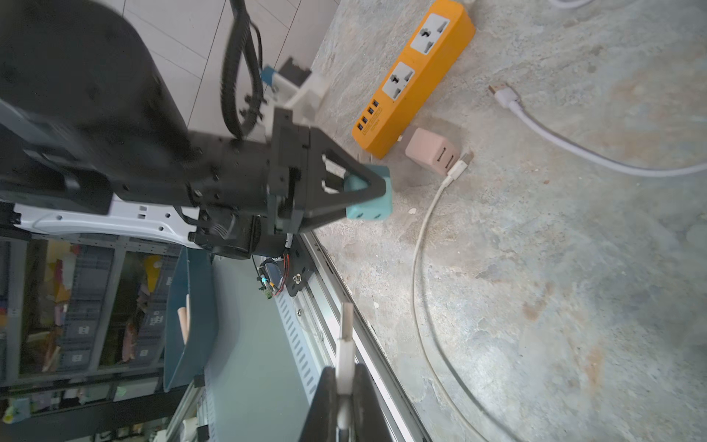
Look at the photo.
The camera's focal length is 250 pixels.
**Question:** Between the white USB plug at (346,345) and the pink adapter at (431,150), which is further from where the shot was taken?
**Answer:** the pink adapter

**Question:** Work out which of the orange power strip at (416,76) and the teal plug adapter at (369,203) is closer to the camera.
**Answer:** the teal plug adapter

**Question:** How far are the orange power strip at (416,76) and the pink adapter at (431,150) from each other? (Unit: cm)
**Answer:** 9.6 cm

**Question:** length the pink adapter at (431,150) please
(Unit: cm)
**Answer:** 5.0 cm

